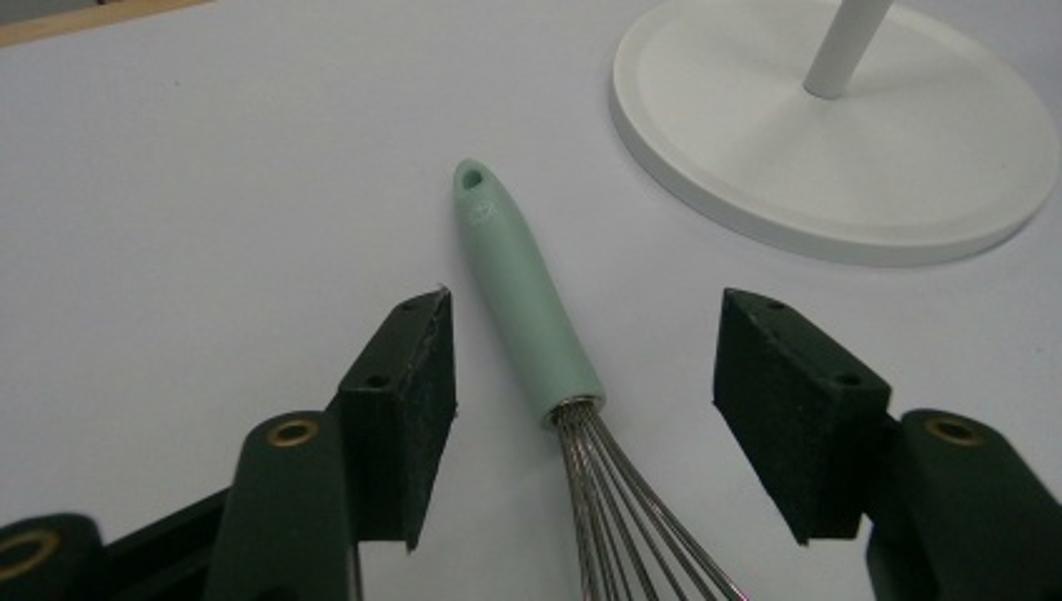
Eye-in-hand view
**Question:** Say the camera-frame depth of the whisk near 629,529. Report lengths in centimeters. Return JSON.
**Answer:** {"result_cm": 15.6}

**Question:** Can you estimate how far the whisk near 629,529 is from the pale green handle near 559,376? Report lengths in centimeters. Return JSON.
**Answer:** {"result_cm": 4.8}

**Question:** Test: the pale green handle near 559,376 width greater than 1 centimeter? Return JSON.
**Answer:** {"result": true}

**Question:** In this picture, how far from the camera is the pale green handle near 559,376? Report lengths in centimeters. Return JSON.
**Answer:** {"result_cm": 15.8}

